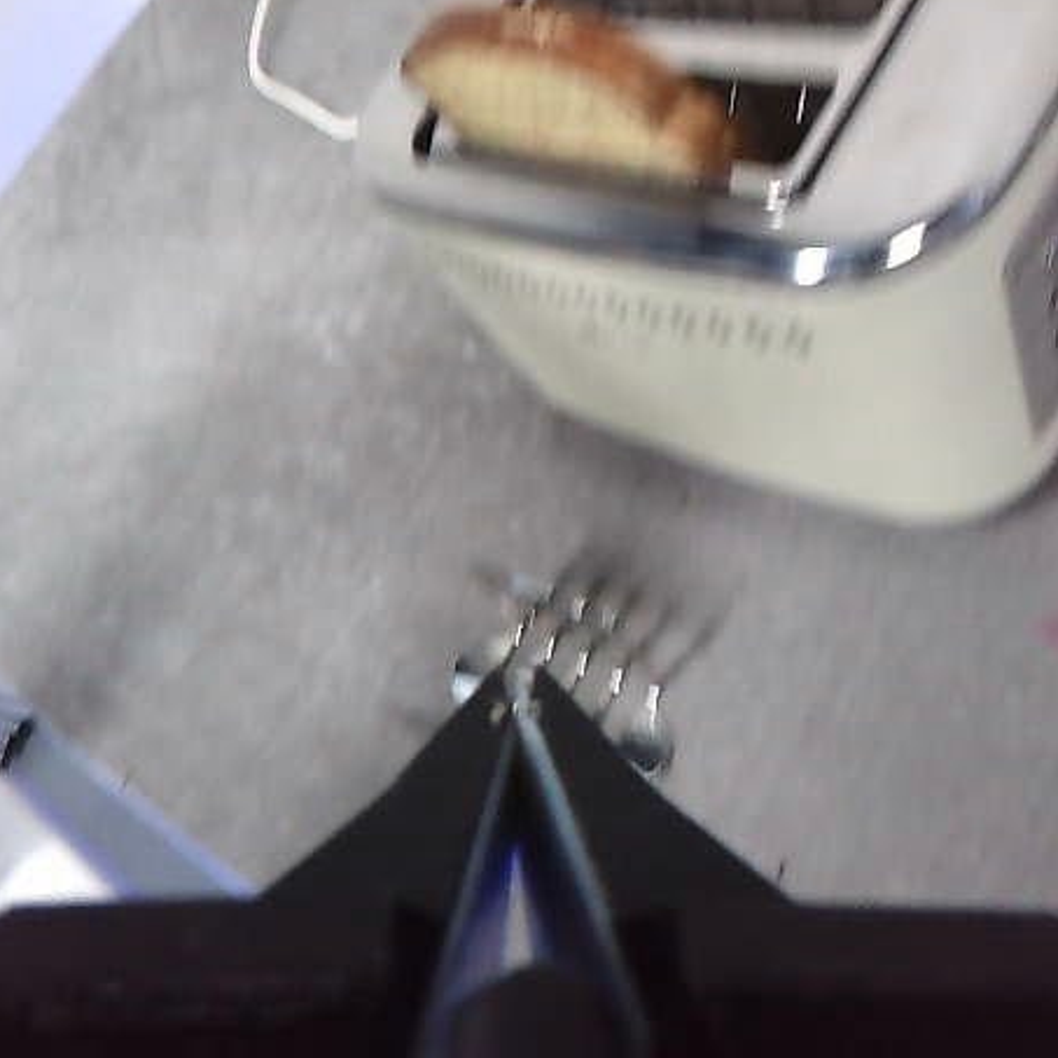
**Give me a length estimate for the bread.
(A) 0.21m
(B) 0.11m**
(B) 0.11m

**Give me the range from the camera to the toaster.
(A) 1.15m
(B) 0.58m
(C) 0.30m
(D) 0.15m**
(C) 0.30m

